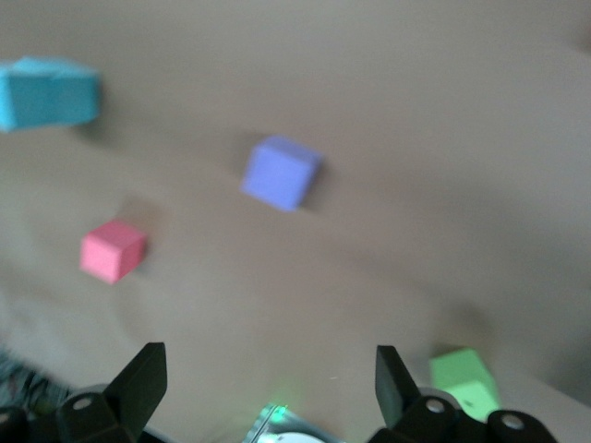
- the green cube @ (464, 378) distance to camera (cm): 44.4
- depth of the spot at pixel (255, 134) (cm): 44.8
- sensor-to-spot at pixel (395, 235) distance (cm): 45.3
- camera range to the spot at pixel (266, 202) (cm): 48.2
